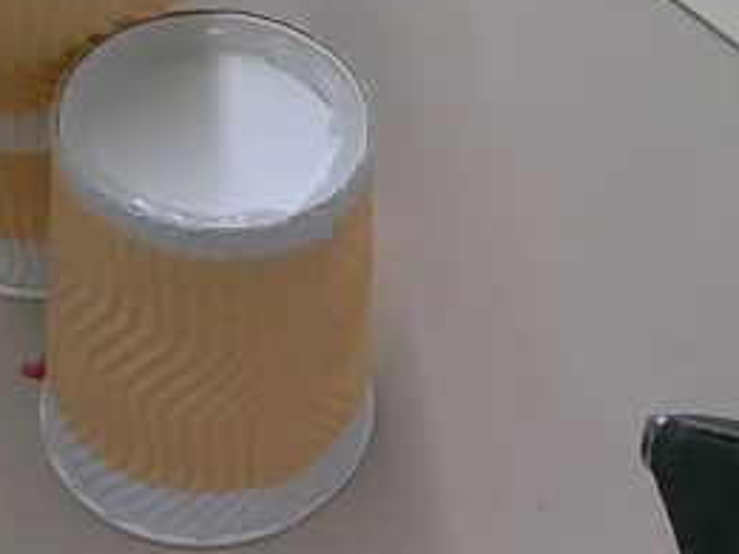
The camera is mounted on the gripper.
**Looking at this picture, how long is the cup at (206, 404)?**
10.4 cm.

**Please tell me the depth of the cup at (206, 404) as seen from the camera.**
20.1 cm.

**How wide do my fingers need to spread to hold the cup at (206, 404)?**
5.6 cm.

